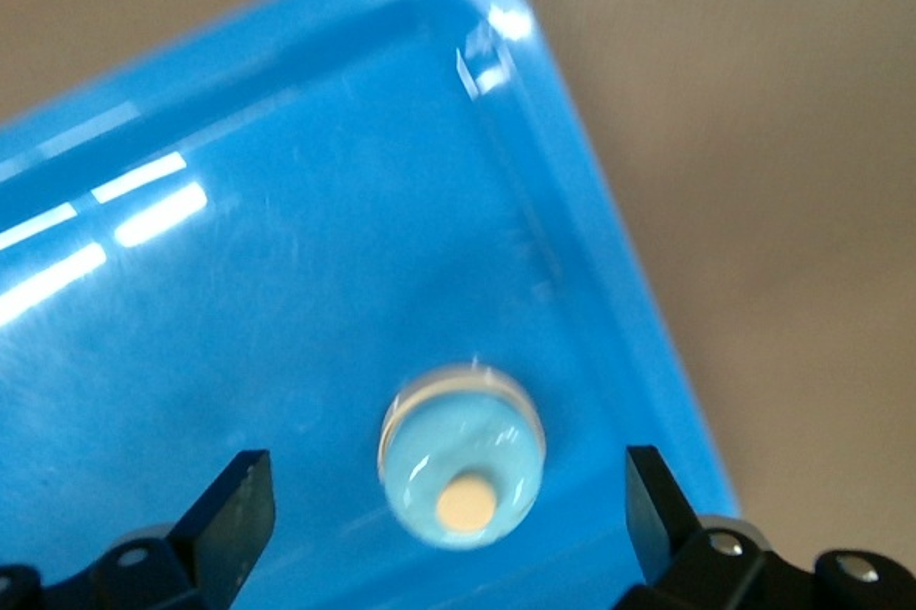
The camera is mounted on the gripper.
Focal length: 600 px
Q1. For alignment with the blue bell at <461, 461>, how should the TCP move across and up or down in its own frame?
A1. Right: 0.002 m, down: 0.020 m

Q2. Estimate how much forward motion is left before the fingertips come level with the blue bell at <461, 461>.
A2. About 0.038 m

